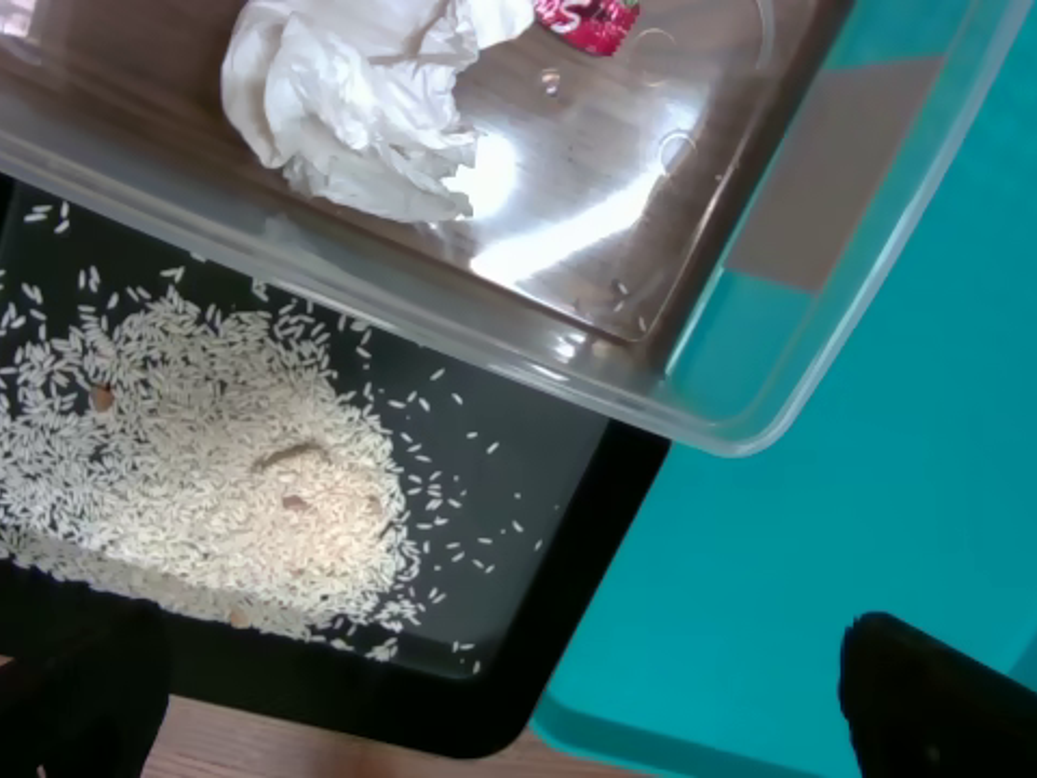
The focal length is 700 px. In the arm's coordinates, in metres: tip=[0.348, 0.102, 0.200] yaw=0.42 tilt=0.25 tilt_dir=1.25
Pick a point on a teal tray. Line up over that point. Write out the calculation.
Teal tray: pixel (962, 498)
Spot straight below the gripper: (423, 341)
Error right in the image: about 0.276 m
Error up in the image: about -0.089 m
Image right, in the arm's axes = (cos(yaw), sin(yaw)) = (cos(0.42), sin(0.42)) = (0.913, 0.408)
Image up, in the arm's axes = (-sin(yaw), cos(yaw)) = (-0.408, 0.913)
Move = error right * image right + error up * image up = 0.276 * (0.913, 0.408) + (-0.089) * (-0.408, 0.913) = (0.288, 0.031) m
Target = tip + move = (0.348, 0.102) + (0.288, 0.031) = (0.636, 0.133) m
Distance to move = sqrt(0.288^2 + 0.031^2) = 0.290 m
Lined up before moving (within 0.02 m)? 0.290 >= 0.02, so no
